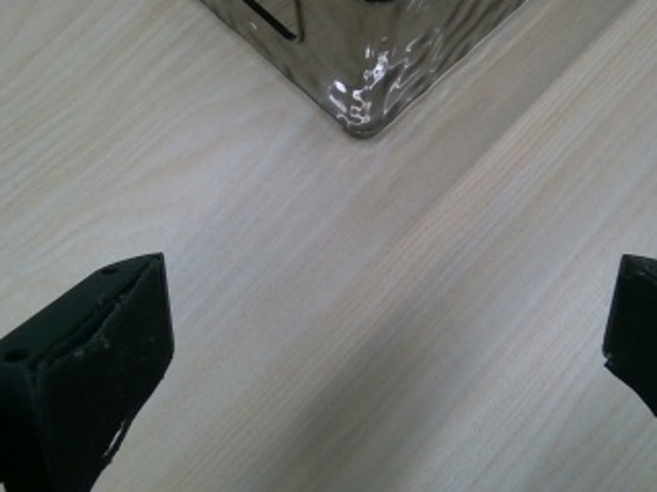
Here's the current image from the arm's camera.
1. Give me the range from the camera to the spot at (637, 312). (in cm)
7.9 centimetres
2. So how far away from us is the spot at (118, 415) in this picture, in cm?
7.4 centimetres
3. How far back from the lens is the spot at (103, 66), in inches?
8.1 inches
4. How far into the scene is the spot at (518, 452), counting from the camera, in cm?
15.5 centimetres
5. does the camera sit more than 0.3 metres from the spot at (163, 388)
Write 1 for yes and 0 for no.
0
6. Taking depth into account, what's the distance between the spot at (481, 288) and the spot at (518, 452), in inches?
2.4 inches
